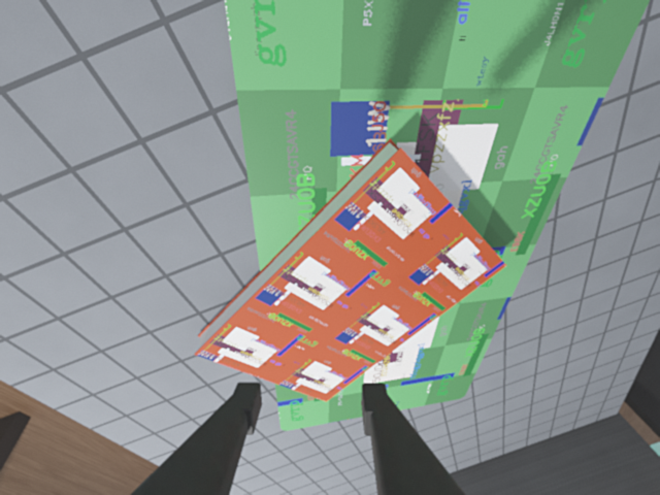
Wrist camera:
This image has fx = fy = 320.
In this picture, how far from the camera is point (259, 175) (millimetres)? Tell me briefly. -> Looks like 191 mm.
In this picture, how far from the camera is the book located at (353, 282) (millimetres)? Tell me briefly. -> Looks like 229 mm.
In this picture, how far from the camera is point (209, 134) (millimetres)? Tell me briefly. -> Looks like 176 mm.
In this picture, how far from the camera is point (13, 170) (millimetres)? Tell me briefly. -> Looks like 168 mm.
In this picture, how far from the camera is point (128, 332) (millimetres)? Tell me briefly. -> Looks like 244 mm.
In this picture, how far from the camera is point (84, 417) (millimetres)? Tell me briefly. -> Looks like 289 mm.
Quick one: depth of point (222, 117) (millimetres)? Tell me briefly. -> Around 172 mm.
